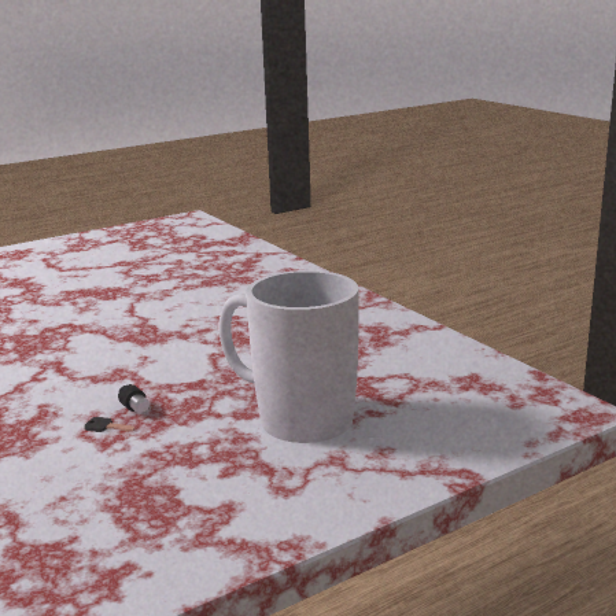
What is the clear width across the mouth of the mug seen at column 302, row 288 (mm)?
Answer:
77
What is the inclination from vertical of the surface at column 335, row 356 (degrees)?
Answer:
1
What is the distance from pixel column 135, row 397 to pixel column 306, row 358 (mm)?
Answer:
166
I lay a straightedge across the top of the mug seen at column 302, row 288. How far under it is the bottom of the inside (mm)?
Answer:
111
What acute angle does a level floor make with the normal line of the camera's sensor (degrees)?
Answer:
22
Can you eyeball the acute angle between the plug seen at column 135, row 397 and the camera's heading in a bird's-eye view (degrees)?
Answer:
35
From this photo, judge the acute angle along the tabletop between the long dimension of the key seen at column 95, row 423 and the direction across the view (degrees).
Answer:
19
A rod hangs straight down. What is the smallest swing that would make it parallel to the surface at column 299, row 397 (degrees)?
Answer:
4
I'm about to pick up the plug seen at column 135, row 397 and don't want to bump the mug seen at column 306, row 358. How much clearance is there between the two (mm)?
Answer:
72
